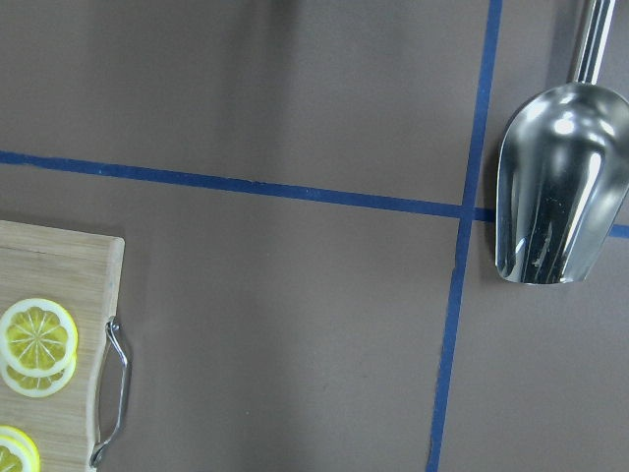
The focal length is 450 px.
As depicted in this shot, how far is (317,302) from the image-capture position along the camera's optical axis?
1.184 ft

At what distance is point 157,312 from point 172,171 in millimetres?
112

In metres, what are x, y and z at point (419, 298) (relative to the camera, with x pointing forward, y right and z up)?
(0.360, 0.082, -0.051)

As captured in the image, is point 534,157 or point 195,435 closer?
point 534,157

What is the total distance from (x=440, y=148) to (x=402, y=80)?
0.200ft

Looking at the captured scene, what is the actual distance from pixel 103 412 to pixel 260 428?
0.126 metres

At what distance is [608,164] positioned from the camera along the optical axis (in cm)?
32.0

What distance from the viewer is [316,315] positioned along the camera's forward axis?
361 millimetres

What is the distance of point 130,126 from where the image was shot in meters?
0.354

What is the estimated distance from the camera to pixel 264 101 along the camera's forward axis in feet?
1.160

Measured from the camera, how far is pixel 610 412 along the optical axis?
1.194 feet

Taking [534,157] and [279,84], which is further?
[279,84]

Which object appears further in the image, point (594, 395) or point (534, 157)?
point (594, 395)

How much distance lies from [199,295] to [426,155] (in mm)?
210

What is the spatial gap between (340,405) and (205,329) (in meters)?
0.124

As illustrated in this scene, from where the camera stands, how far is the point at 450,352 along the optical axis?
1.188ft

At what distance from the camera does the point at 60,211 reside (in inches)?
14.07

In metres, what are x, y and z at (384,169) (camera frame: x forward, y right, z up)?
(0.356, 0.054, 0.051)

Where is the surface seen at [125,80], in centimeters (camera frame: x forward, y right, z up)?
(35.3, -14.8, 12.0)

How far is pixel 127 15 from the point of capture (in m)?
0.351

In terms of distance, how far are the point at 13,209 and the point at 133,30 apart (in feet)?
0.555
